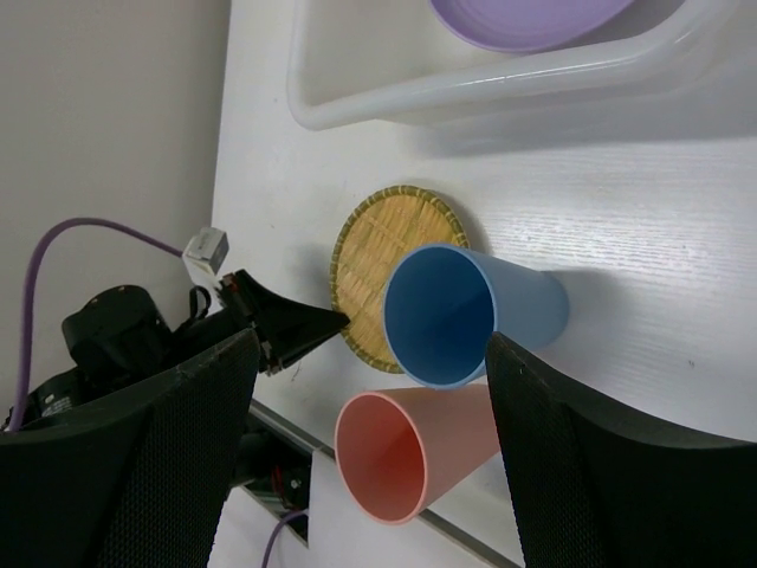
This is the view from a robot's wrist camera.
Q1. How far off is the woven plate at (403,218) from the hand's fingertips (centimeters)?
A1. The fingertips are 31.2 cm from the woven plate at (403,218).

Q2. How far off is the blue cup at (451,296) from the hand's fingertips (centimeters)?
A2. The fingertips are 18.7 cm from the blue cup at (451,296).

